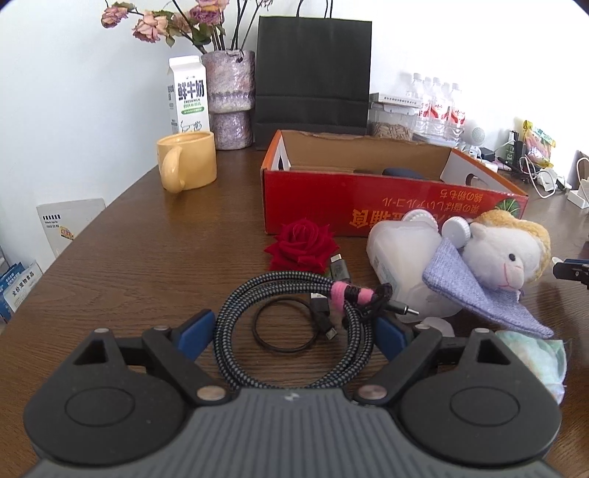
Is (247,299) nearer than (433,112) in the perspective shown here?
Yes

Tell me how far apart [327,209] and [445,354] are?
200mm

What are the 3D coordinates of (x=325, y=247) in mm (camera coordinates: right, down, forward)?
(27, 2, 222)

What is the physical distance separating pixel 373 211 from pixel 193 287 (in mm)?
184

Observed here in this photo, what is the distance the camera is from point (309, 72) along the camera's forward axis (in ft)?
1.688

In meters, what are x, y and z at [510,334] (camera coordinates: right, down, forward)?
(0.119, 0.048, 0.109)

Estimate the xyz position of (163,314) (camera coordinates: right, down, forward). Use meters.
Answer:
(-0.099, 0.053, 0.191)

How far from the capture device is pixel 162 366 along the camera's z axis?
69 mm

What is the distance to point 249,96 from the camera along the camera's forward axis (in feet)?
1.806

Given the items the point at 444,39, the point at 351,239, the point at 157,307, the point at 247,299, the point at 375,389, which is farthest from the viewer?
the point at 444,39

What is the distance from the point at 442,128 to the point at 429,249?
0.621 meters

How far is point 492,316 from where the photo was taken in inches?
4.73

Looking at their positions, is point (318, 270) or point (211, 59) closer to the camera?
point (318, 270)

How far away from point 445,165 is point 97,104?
94.5cm

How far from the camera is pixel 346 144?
0.442 metres

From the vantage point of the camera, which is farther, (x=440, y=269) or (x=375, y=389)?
(x=440, y=269)

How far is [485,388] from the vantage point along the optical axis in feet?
0.166

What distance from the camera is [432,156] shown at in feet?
1.457

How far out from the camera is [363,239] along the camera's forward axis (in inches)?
11.15

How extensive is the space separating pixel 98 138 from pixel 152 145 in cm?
21.0

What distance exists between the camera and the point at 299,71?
1.686 ft

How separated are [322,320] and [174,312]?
0.112 m

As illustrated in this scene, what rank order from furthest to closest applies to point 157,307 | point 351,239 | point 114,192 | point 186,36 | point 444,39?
point 114,192
point 444,39
point 186,36
point 351,239
point 157,307
